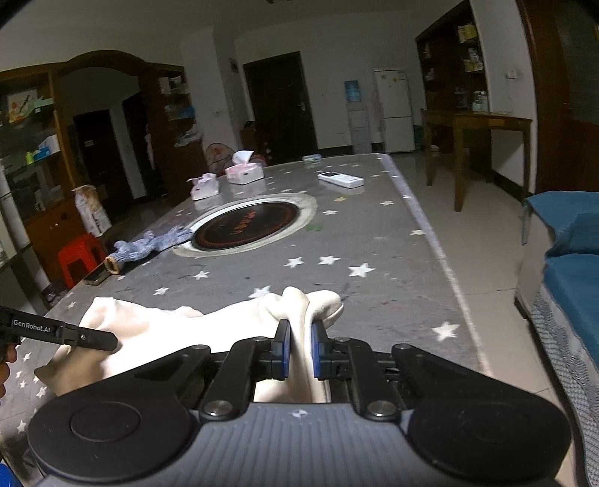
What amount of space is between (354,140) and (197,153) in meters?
2.611

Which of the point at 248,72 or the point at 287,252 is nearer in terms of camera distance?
the point at 287,252

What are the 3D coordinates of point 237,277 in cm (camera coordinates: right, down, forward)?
(-8.4, 2.5, 37.2)

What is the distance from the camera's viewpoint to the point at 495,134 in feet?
6.745

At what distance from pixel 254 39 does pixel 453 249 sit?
4664 millimetres

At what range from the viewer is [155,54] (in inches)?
104.12

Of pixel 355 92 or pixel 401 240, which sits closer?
pixel 401 240

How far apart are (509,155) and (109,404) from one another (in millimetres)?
2906

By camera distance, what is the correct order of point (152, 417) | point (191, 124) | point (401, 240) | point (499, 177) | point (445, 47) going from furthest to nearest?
1. point (191, 124)
2. point (445, 47)
3. point (499, 177)
4. point (401, 240)
5. point (152, 417)

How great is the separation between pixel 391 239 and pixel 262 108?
4.833 metres

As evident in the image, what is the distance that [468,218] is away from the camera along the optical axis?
181.5 centimetres

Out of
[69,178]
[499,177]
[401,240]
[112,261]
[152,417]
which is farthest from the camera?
[499,177]

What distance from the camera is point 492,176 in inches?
91.95

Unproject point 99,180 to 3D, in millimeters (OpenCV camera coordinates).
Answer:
(-3347, -1323, 3621)

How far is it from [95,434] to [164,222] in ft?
2.456

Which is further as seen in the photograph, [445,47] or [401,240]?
[445,47]

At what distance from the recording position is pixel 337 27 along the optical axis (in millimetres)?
3423

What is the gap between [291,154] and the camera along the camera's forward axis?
4.723m

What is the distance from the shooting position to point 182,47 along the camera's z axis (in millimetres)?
3144

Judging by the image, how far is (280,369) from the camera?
0.093 metres

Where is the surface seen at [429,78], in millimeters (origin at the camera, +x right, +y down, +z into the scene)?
(2132, -2973, 3483)

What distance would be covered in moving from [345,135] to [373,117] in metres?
0.596

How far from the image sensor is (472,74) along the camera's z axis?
2167mm
